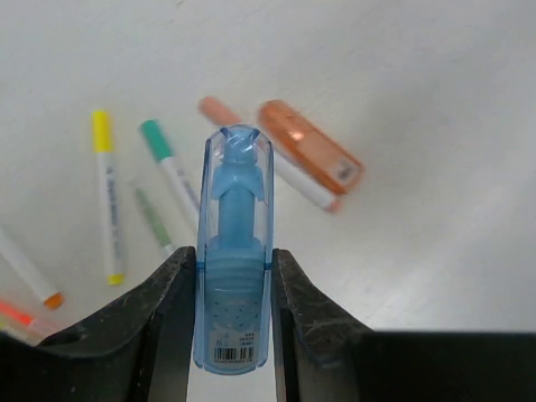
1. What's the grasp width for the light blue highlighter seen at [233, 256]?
Edge to edge, the light blue highlighter seen at [233, 256] spans 2.5 cm.
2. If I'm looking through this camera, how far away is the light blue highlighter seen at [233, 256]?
Seen from the camera, the light blue highlighter seen at [233, 256] lies at a depth of 13.9 cm.
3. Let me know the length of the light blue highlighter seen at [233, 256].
The maximum extent of the light blue highlighter seen at [233, 256] is roughly 8.3 cm.
